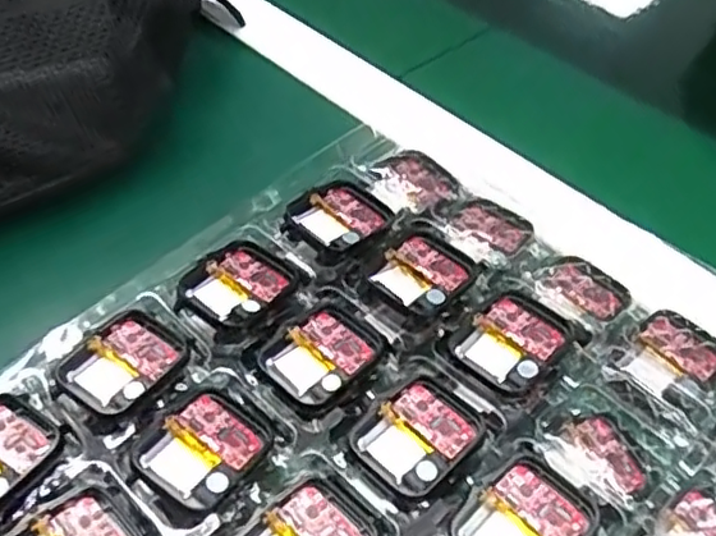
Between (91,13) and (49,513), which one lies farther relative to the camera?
(91,13)

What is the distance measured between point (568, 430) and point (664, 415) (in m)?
0.037

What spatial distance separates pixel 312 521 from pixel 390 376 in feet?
0.207

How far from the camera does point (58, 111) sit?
0.357m

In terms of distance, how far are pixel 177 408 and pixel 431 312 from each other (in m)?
0.105

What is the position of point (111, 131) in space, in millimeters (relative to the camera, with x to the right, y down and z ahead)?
(-121, -67, 379)

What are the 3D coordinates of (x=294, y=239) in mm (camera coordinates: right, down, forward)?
(-29, -13, 344)

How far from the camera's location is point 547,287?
1.065 ft

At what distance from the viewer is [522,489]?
0.256 m

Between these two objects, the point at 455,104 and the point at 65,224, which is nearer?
the point at 65,224

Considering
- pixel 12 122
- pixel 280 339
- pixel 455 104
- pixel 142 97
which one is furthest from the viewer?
pixel 455 104

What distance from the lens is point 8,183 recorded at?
0.353 m

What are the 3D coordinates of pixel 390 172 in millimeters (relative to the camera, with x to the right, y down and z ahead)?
(16, -47, 372)

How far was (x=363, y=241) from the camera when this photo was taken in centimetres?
33.1

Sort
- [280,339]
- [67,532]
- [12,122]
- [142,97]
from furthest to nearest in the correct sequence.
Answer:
1. [142,97]
2. [12,122]
3. [280,339]
4. [67,532]

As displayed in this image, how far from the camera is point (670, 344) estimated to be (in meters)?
0.307

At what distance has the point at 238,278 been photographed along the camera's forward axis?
0.317 meters

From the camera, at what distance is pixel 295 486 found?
0.848 feet

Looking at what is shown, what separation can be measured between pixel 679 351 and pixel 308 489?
160mm

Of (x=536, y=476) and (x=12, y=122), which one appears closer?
(x=536, y=476)

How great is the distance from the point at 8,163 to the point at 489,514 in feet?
0.852

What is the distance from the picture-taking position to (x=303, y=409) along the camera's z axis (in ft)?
0.923

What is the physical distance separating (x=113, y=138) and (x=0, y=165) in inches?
2.18
